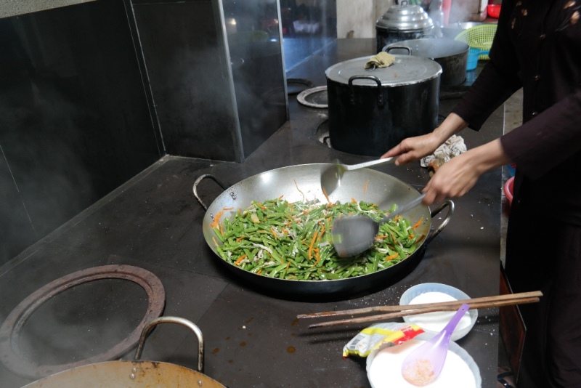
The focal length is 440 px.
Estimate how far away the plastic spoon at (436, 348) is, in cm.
76.6
